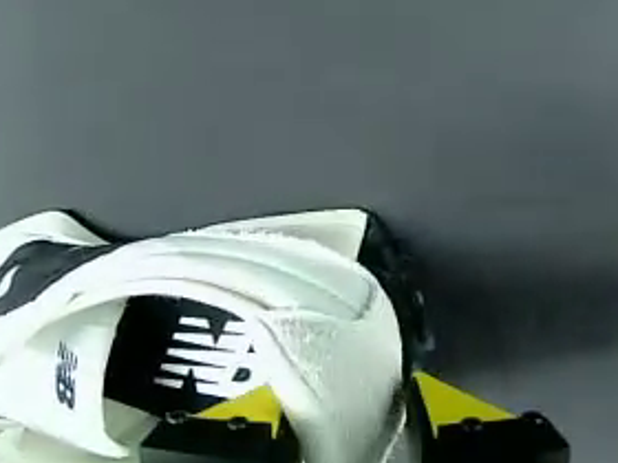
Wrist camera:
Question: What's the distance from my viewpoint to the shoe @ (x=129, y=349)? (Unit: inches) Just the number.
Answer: 6.2

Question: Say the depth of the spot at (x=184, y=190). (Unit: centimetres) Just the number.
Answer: 20.2

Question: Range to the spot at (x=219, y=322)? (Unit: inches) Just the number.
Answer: 6.0

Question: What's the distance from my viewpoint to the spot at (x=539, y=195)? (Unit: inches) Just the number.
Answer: 6.6

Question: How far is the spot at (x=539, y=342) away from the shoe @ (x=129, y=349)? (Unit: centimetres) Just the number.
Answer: 16.3

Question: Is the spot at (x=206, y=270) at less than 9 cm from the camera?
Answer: no

